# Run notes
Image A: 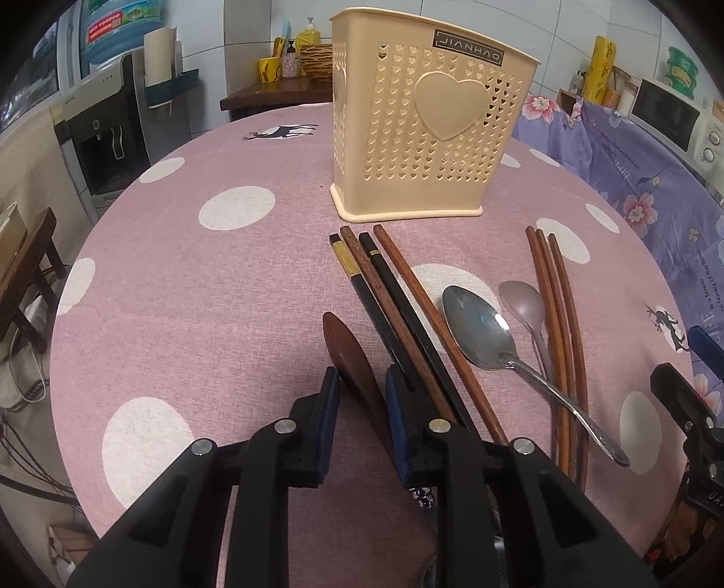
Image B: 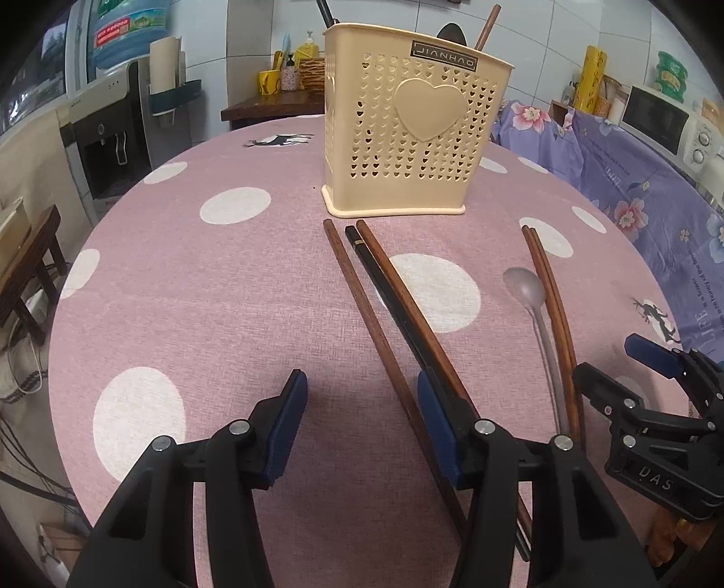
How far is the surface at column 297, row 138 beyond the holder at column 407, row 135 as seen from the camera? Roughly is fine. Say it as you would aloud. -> nineteen centimetres
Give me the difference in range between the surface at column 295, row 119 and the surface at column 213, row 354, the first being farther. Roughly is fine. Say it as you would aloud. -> thirty-two centimetres
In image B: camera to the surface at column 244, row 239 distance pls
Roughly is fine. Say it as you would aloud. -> twenty centimetres
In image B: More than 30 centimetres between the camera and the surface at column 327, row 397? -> no
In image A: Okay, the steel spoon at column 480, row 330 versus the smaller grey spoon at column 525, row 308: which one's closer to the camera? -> the steel spoon
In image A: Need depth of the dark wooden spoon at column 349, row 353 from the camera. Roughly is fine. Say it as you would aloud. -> thirteen centimetres
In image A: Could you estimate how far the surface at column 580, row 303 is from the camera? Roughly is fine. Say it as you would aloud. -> eighteen centimetres
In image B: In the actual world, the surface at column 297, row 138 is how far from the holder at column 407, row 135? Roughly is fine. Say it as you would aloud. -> twenty-seven centimetres
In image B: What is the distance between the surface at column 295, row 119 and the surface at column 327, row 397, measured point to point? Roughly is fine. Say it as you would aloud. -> fifty-four centimetres
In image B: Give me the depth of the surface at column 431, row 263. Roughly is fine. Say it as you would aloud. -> nineteen centimetres
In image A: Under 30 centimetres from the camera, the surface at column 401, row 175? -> yes
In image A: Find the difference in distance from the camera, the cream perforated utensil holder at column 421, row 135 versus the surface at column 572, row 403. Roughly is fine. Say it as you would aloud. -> four centimetres
